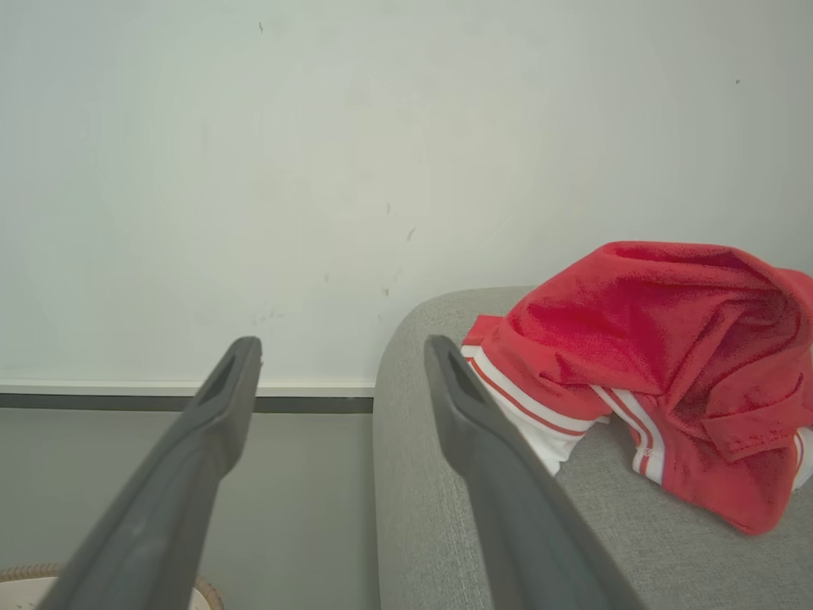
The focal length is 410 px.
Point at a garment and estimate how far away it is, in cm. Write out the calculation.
Pixel: (659, 340)
Endpoints: (640, 472), (710, 245)
Apparent size = √((710 - 640)² + (472 - 245)²) = 238 px
True size ≈ 13.2 cm
Distance = focal length · true size / apparent size = 410 · 13.2 / 238 = 22.7 cm
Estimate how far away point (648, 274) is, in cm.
21.9
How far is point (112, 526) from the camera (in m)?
0.061
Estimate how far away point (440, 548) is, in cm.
26.1
